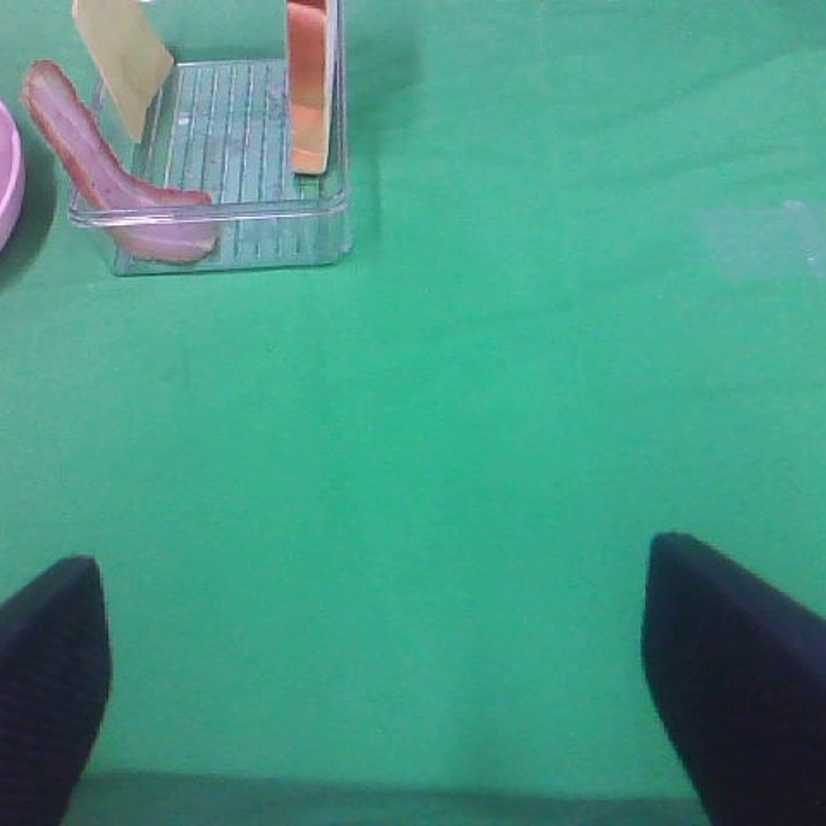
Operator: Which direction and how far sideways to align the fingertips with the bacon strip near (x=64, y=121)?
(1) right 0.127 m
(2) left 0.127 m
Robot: (2) left 0.127 m
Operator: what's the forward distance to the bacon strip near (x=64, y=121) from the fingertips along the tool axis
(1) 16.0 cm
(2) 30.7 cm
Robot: (2) 30.7 cm
